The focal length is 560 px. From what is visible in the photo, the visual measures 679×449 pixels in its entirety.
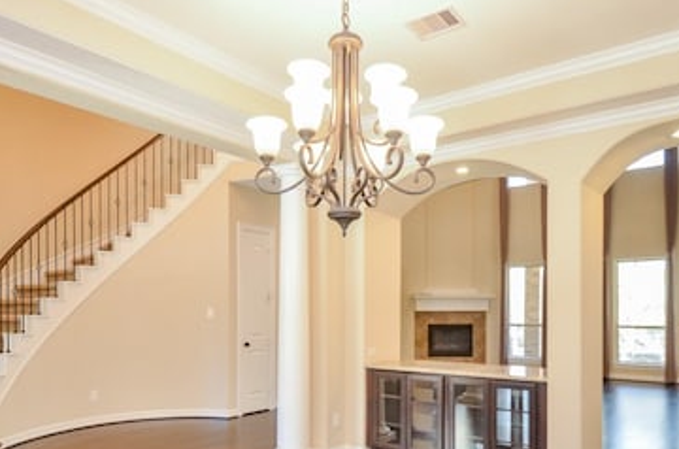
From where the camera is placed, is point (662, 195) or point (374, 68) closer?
point (374, 68)

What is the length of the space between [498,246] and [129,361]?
24.4 feet

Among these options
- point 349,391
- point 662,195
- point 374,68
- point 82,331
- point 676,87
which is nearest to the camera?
point 374,68

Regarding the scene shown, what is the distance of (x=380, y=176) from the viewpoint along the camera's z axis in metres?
2.64

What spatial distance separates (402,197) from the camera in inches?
214

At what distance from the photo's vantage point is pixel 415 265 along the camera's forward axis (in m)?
11.5

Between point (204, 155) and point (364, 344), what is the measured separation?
3582 mm

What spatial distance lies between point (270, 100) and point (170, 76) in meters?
0.90

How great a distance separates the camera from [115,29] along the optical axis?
327 cm

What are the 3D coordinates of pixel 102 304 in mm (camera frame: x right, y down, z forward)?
(-2725, 935, 6344)

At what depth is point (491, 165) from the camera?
4.80 meters

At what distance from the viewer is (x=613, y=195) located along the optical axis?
10.7 metres

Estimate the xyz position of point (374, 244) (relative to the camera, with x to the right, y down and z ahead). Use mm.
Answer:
(332, 209, 5436)

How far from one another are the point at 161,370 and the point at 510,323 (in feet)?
22.8

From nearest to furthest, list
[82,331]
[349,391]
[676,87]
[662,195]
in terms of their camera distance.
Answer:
[676,87] < [349,391] < [82,331] < [662,195]

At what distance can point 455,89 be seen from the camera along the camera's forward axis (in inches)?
172

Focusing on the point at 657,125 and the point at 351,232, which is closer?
the point at 657,125

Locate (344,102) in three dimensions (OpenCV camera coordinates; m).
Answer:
(0.02, -0.54, 2.66)

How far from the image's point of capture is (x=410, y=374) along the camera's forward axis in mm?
4868

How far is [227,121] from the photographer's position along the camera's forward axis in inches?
163

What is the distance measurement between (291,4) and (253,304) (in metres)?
4.72

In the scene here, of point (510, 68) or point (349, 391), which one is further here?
point (349, 391)

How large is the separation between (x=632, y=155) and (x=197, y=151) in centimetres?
528
